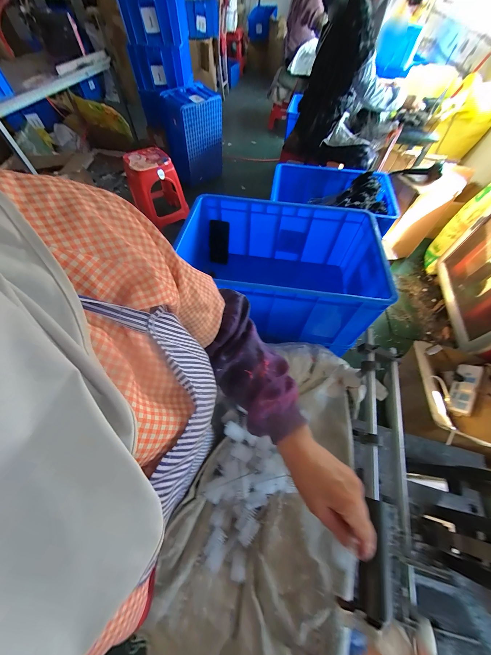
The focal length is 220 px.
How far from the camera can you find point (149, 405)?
0.570 ft

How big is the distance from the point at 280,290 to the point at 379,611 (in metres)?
0.534

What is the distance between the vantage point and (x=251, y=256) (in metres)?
0.978

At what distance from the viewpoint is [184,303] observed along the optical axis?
258 mm

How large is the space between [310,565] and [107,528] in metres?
0.400

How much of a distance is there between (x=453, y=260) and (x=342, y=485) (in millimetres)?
1686

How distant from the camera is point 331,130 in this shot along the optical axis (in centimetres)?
135.2

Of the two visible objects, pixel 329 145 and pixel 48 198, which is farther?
pixel 329 145

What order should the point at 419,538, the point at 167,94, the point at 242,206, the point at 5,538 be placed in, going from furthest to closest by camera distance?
1. the point at 167,94
2. the point at 242,206
3. the point at 419,538
4. the point at 5,538

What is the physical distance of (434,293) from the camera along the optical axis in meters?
1.496

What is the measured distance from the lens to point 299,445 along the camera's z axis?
283 mm

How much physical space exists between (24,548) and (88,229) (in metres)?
0.191

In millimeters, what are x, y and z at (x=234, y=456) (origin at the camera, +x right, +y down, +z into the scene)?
(-22, 246, 419)

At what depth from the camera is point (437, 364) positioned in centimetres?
109.9

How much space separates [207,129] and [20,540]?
2.763m

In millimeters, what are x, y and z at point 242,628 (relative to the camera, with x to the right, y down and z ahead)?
(-5, 436, 319)

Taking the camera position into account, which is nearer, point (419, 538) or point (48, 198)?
point (48, 198)

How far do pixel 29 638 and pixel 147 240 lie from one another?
253 mm

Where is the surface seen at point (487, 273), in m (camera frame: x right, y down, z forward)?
(1.576, -0.351, 1.432)

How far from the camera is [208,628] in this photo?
1.085 feet

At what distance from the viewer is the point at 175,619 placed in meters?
0.343

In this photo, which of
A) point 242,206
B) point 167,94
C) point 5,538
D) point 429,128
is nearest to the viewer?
point 5,538

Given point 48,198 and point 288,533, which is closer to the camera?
point 48,198
